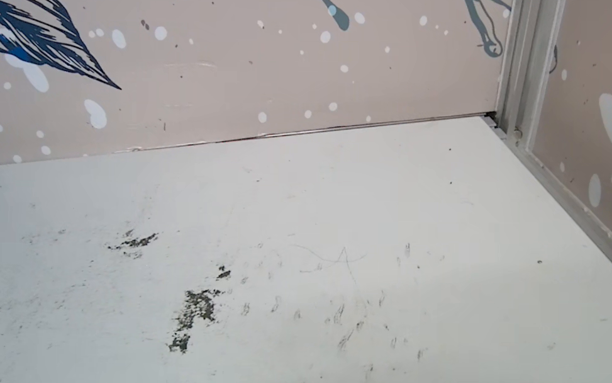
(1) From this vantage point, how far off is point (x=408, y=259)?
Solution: Approximately 290 mm.
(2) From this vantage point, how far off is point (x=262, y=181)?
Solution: Approximately 392 mm.
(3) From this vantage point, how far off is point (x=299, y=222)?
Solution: Approximately 339 mm.
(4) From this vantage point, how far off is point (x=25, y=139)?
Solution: Approximately 488 mm.
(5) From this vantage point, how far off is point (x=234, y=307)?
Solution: Approximately 275 mm.
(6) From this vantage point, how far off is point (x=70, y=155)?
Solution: Approximately 496 mm.
